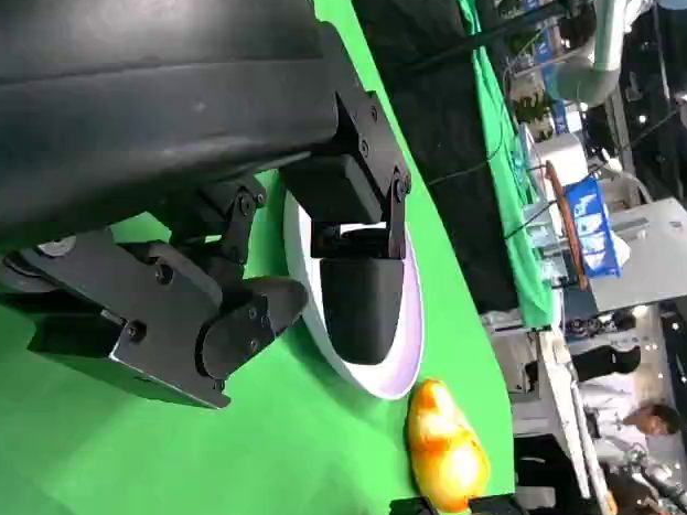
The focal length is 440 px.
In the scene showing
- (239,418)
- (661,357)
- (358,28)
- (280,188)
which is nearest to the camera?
(239,418)

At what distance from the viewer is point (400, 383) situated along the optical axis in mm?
316

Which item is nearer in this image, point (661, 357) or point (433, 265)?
point (433, 265)

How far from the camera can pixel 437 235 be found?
0.596 metres

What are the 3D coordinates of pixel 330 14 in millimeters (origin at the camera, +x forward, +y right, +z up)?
(446, -14, 252)

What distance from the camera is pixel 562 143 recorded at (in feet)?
6.903

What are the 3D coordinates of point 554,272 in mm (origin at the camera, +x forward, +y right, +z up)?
(1051, 513, -38)

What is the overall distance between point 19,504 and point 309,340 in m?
0.162

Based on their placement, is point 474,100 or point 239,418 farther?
point 474,100

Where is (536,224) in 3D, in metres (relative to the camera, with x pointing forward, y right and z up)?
(0.982, 0.438, 0.075)

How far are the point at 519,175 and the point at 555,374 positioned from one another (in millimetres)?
543

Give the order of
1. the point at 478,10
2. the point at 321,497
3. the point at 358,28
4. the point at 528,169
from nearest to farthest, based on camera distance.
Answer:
the point at 321,497 → the point at 358,28 → the point at 478,10 → the point at 528,169

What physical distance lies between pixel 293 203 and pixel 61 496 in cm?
16.5

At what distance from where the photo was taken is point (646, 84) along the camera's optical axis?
14.995 ft

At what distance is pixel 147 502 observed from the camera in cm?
14.9

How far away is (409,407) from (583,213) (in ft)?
2.767

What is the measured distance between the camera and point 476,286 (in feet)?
3.460

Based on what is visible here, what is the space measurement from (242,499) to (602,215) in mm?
1041

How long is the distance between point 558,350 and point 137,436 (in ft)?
4.183

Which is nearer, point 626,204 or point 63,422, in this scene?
point 63,422

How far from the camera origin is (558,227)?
1019 millimetres

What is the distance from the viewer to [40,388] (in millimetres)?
130

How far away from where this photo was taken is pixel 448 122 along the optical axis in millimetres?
877
